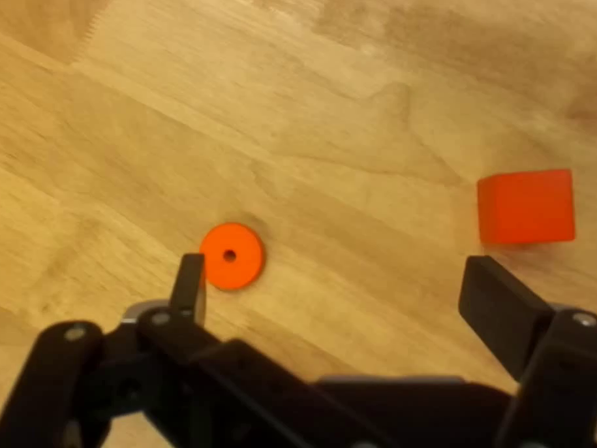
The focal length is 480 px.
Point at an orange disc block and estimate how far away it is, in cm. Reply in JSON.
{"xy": [241, 258], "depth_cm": 26.3}
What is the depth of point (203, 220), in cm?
27.8
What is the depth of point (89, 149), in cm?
29.4
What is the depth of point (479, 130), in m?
0.251
